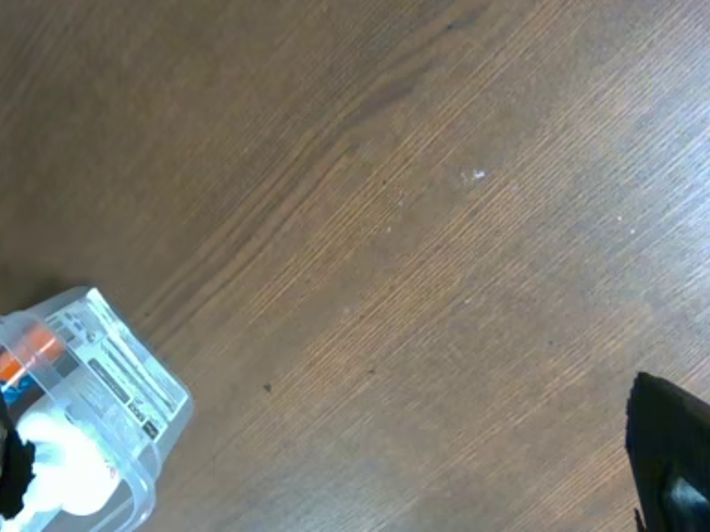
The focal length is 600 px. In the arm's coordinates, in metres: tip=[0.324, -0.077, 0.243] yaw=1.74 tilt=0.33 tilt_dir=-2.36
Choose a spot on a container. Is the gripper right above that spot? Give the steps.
Container: at (77, 375)
Spot straight below the gripper: (382, 191)
Offset right in the image ≈ -0.157 m
Offset up in the image ≈ -0.098 m
Image right, in the arm's axes = (cos(yaw), sin(yaw)) = (cos(1.74), sin(1.74)) = (-0.168, 0.986)
Image up, in the arm's axes = (-sin(yaw), cos(yaw)) = (-0.986, -0.168)
Move = offset right × image right + offset up × image up = -0.157 × (-0.168, 0.986) + (-0.098) × (-0.986, -0.168) = (0.123, -0.138) m
Goal = tip + move = (0.324, -0.077) + (0.123, -0.138) = (0.447, -0.215) m
Distance to move = √(0.123² + (-0.138)²) = 0.185 m
Lined up (within 0.02 m)? 0.185 ≥ 0.02, so no
